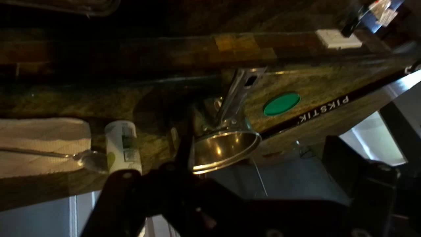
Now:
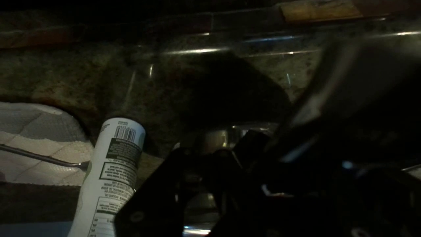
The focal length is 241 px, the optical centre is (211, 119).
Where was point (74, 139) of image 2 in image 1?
[82, 137]
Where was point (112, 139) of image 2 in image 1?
[122, 135]
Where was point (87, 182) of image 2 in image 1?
[116, 164]
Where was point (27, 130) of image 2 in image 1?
[47, 135]
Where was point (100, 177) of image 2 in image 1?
[125, 161]
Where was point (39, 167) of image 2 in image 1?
[37, 161]
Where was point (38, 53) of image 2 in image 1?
[78, 87]
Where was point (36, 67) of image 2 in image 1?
[75, 96]
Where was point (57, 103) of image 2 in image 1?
[77, 115]
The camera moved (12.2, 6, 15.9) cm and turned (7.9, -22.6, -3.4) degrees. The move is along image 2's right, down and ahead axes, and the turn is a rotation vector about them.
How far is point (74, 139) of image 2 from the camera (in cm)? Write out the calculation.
Same point in image 1: (82, 137)
Lens distortion: small
Corrected for the turn = (82, 137) rotated by (-7.9, 22.6, 3.4) degrees = (185, 163)
Disparity in x = 185 - 74 = 111 px
Pixels from centre = 185 - 211 = -26 px
Depth = (focal length * move right - pixels from centre * move ahead) / disparity = (241 * 12.2 - (-26) * 15.9) / 111 = (2940.2 - (-413.4)) / 111 = 3353.6 / 111 = 30.2 cm
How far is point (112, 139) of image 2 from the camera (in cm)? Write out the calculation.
Same point in image 1: (122, 135)
Lens distortion: small
Corrected for the turn = (122, 135) rotated by (-7.9, 22.6, 3.4) degrees = (219, 165)
Disparity in x = 219 - 112 = 107 px
Pixels from centre = 219 - 211 = 8 px
Depth = (focal length * move right - pixels from centre * move ahead) / disparity = (241 * 12.2 - 8 * 15.9) / 107 = (2940.2 - 127.2) / 107 = 2813 / 107 = 26.3 cm
